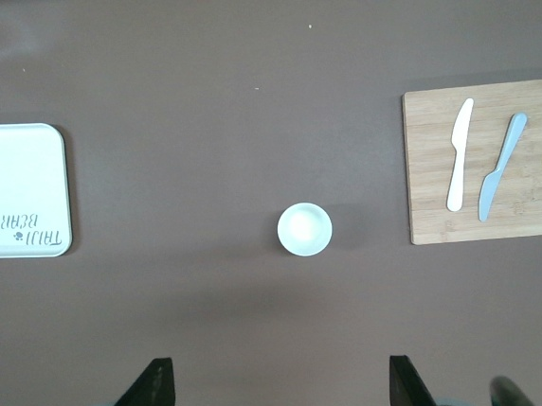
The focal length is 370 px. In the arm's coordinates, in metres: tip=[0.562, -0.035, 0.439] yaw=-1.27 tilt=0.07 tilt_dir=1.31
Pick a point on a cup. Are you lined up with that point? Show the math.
Cup: at (304, 229)
Spot straight below the gripper: (310, 249)
Error right in the picture ~ -0.011 m
Error up in the picture ~ 0.026 m
Picture right, in the arm's axes = (cos(yaw), sin(yaw)) = (cos(-1.27), sin(-1.27)) = (0.296, -0.955)
Picture up, in the arm's axes = (-sin(yaw), cos(yaw)) = (0.955, 0.296)
Move = error right * picture right + error up * picture up = -0.011 * (0.296, -0.955) + 0.026 * (0.955, 0.296) = (0.022, 0.018) m
New position = tip + move = (0.562, -0.035) + (0.022, 0.018) = (0.584, -0.017) m
Length of the move = sqrt(0.022**2 + 0.018**2) = 0.028 m
Lined up (within 0.02 m)? 0.028 >= 0.02, so no
